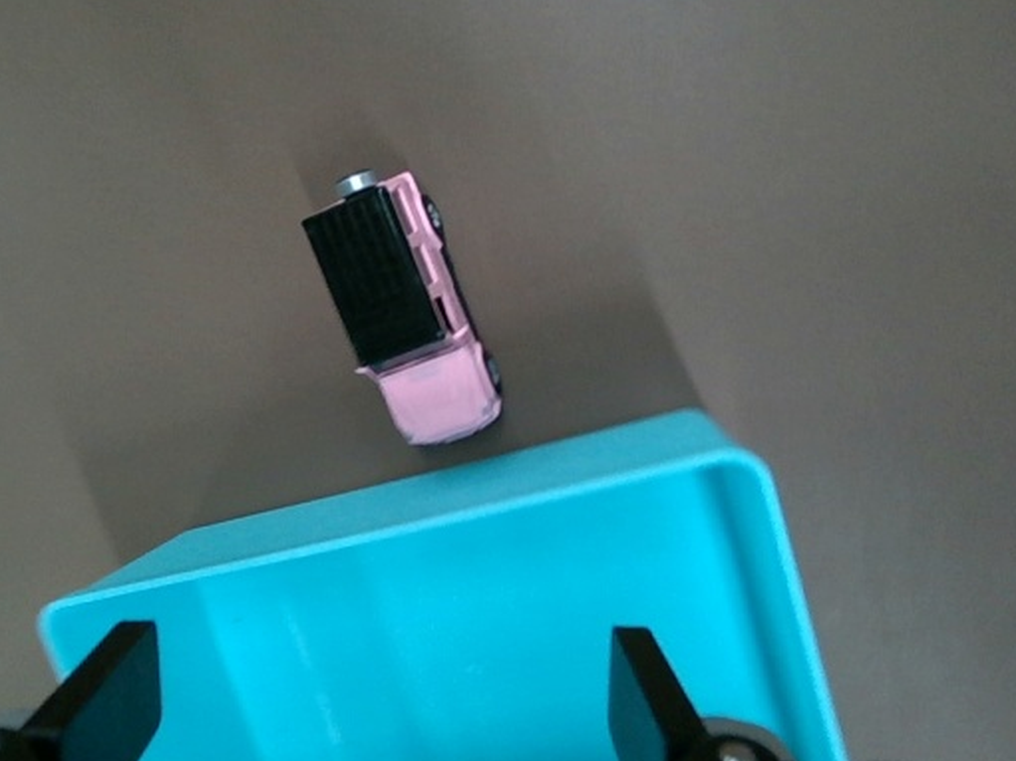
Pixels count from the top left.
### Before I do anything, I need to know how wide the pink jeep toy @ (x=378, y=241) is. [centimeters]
Around 5.4 centimeters across.

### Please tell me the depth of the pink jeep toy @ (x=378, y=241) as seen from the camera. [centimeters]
I'd estimate 33.5 centimeters.

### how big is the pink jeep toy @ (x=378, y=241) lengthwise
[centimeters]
12.9 centimeters.

